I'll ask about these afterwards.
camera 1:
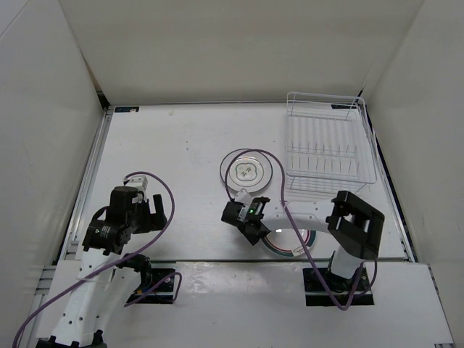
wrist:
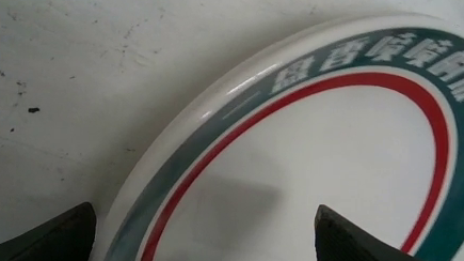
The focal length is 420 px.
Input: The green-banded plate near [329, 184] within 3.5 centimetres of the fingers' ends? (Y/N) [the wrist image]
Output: N
